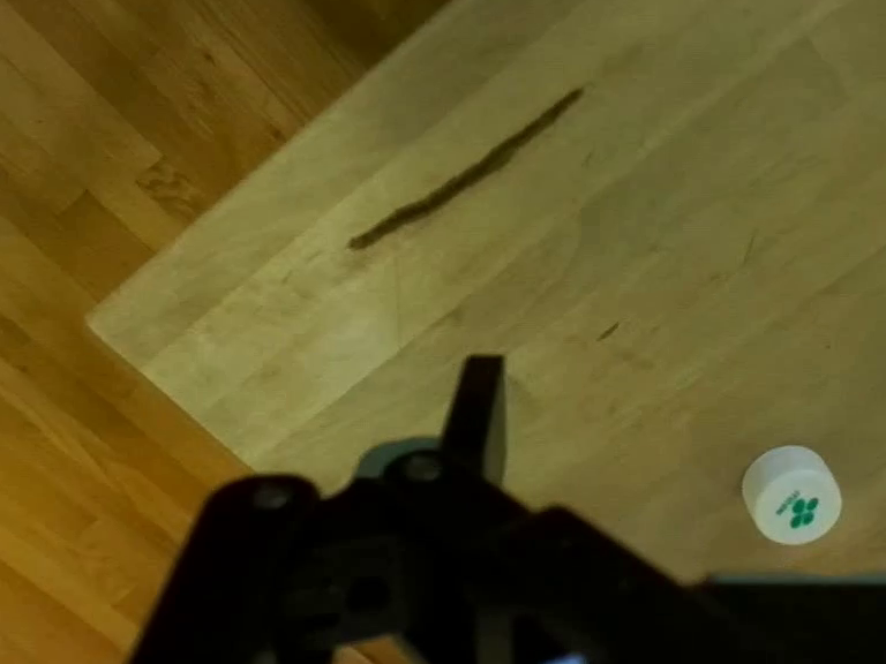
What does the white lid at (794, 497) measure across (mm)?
My estimate is 30 mm.
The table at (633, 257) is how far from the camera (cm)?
It's 26 cm away.
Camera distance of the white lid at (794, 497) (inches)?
Looks like 11 in.
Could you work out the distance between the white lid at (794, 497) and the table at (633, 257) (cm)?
~10 cm
